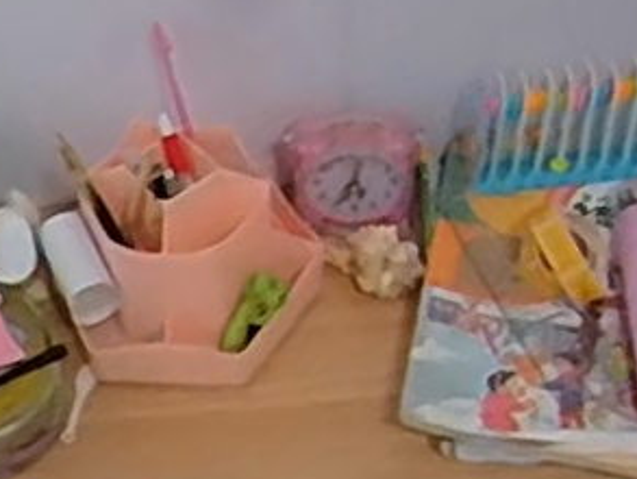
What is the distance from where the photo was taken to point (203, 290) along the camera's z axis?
35.24 inches

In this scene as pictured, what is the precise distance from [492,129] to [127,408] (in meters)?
0.331

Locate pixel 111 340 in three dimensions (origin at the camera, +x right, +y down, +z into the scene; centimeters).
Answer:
(-14.5, 7.1, 94.3)

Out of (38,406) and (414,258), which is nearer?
(38,406)

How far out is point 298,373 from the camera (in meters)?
0.932

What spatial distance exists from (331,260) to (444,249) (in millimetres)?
84

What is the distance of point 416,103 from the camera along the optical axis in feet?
4.372

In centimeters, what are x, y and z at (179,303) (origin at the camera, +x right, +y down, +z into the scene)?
(-9.3, 4.2, 89.3)

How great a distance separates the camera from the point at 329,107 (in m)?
0.938

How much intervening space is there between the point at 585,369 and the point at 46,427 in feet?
1.162

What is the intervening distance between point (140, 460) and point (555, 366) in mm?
282

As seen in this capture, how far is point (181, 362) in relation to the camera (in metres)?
0.894

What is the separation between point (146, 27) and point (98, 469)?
298 millimetres

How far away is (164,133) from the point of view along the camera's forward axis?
899mm

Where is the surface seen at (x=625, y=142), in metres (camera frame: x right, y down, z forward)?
(0.227, -0.072, 0.995)

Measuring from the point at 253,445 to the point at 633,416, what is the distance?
9.61 inches

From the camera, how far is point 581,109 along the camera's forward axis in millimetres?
974

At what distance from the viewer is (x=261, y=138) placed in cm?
95.9

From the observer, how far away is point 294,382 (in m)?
0.927
